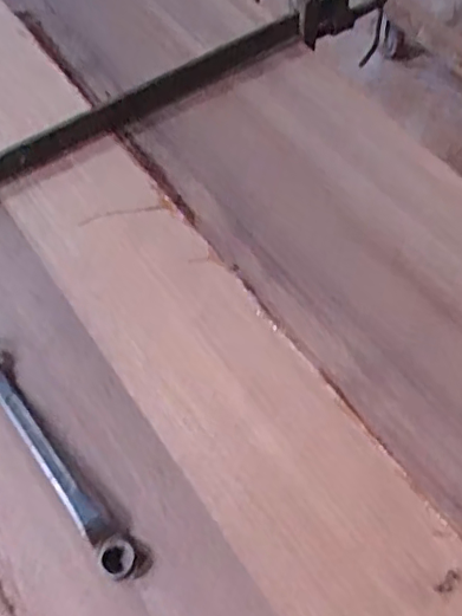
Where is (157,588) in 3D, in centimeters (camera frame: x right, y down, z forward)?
(-4.2, 16.3, 38.8)

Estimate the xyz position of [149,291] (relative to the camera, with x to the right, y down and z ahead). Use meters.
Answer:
(-0.060, -0.012, 0.490)

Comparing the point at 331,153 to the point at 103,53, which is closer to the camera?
the point at 331,153

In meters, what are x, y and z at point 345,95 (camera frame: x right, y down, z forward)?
(0.102, -0.188, 0.580)

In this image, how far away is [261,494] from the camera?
0.410 meters

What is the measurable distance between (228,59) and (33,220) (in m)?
0.222

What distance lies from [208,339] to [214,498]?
11.0 centimetres

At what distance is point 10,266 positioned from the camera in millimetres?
505

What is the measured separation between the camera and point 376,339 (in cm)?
45.6

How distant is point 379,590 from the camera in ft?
1.228

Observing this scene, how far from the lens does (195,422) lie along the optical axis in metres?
0.436

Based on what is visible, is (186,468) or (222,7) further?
(222,7)

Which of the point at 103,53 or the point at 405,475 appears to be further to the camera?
the point at 103,53

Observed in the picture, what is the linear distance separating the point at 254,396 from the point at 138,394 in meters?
0.078

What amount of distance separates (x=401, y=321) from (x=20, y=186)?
1.046ft

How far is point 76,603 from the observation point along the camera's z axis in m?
0.388

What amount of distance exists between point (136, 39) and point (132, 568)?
0.469 meters

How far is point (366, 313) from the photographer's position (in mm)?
468

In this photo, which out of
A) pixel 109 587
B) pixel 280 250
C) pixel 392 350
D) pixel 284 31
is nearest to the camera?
pixel 109 587

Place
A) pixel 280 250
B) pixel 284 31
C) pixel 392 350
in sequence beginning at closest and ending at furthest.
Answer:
pixel 392 350
pixel 280 250
pixel 284 31

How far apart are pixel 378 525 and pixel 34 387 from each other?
242 mm

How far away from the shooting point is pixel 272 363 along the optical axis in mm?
453

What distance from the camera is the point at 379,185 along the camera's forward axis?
52.7 cm
